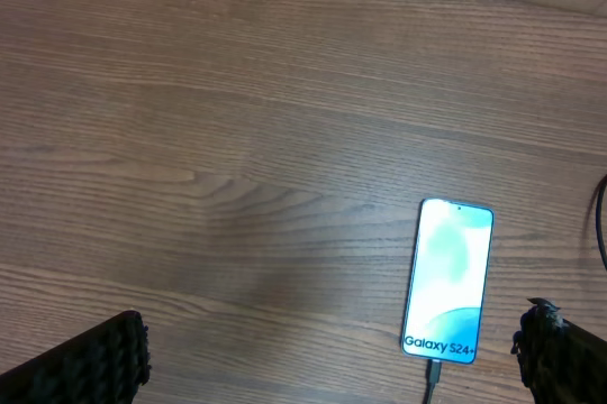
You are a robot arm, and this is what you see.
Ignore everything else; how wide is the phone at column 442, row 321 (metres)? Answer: 0.074 metres
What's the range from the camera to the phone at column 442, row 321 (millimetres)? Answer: 362 millimetres
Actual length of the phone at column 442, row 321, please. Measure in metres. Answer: 0.157 metres
